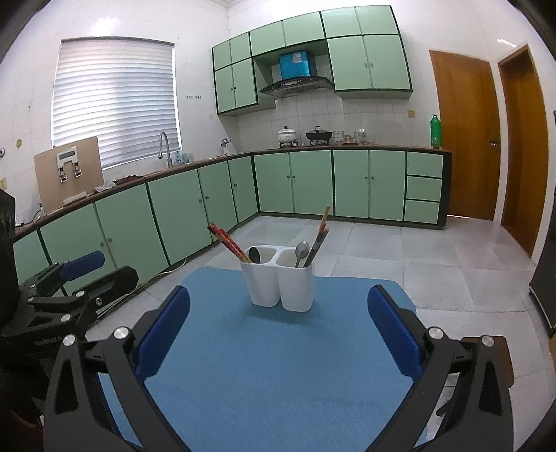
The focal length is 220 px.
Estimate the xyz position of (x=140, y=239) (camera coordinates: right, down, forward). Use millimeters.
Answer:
(-978, 92, 1321)

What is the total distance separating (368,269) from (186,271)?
136.7 cm

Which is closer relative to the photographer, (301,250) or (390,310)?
(390,310)

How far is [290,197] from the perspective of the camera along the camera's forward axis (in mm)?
2393

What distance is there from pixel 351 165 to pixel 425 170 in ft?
2.392

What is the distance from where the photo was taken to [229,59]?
2109 mm

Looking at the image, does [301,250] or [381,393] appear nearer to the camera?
[381,393]

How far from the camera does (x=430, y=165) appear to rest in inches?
61.50

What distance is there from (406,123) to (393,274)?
1.735 metres

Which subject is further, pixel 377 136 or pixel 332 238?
pixel 377 136

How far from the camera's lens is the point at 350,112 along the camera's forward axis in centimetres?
218.4

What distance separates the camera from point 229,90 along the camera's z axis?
229.6cm

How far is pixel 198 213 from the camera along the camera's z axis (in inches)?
69.37

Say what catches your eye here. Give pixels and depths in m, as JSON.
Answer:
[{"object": "dark spoon", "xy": [254, 254], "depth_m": 0.474}]

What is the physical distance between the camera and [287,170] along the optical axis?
2.287 m

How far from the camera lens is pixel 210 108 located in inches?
94.06

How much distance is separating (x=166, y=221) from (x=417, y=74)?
9.601ft

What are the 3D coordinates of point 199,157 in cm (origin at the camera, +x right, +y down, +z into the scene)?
(-92.7, -81.9, 237.7)
